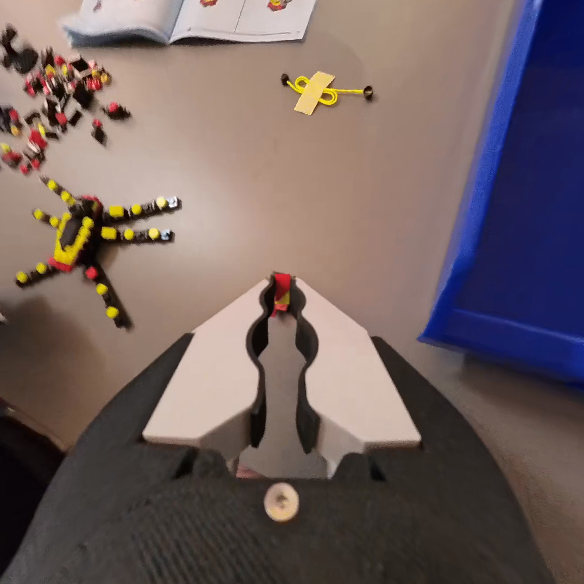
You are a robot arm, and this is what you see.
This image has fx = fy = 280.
Q1. What's the depth to the point at (46, 475)? Answer in a sentence.
A1. I'd estimate 21.5 cm.

Q2. What's the depth to the point at (37, 427)? Answer in a sentence.
A2. I'd estimate 22.9 cm.

Q3. What's the depth to the point at (462, 43)? Answer in a sentence.
A3. I'd estimate 20.2 cm.

Q4. What's the depth to the point at (351, 380)? Answer in a sentence.
A4. I'd estimate 7.7 cm.

